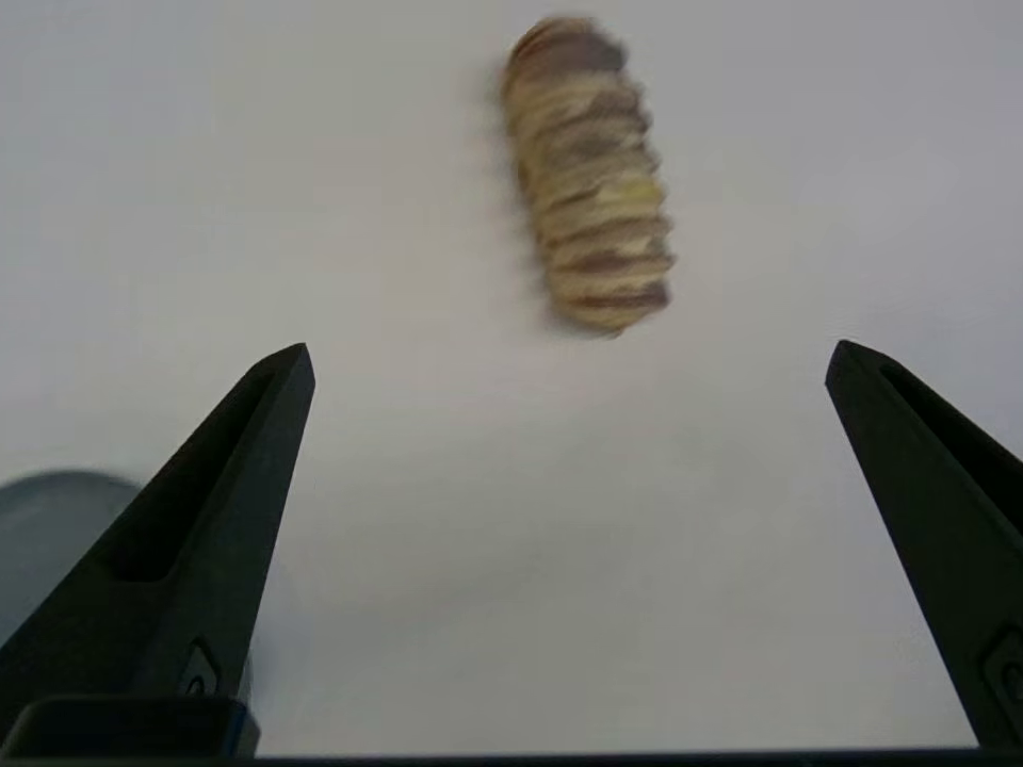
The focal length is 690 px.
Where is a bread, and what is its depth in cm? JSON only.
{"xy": [586, 163], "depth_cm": 32.0}
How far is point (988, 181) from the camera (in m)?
0.47
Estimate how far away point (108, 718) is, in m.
0.06
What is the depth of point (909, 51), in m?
0.45
